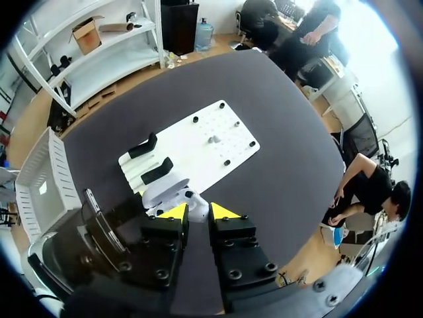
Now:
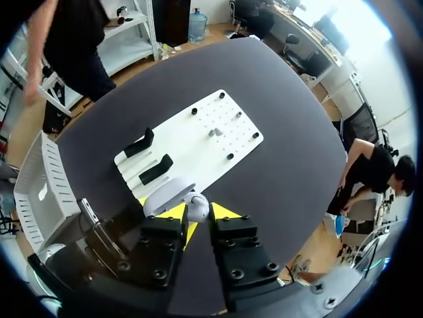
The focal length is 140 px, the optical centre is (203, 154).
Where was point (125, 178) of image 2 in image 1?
[128, 178]
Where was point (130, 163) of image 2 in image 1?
[133, 164]
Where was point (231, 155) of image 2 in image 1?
[228, 161]
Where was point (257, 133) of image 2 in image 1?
[253, 142]
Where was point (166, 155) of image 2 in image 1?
[167, 158]
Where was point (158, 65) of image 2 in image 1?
[164, 74]
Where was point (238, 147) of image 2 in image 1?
[235, 154]
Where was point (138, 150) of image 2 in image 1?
[141, 152]
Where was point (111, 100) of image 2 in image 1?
[118, 104]
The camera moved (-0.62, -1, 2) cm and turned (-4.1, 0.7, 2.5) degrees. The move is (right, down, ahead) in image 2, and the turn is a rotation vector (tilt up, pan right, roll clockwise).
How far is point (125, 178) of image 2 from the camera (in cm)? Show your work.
Same point in image 1: (128, 178)
Lens distortion: too large to triangulate
Depth ≈ 24.6 cm
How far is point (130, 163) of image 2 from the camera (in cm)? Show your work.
Same point in image 1: (133, 164)
Lens distortion: too large to triangulate
Depth ≈ 25.3 cm
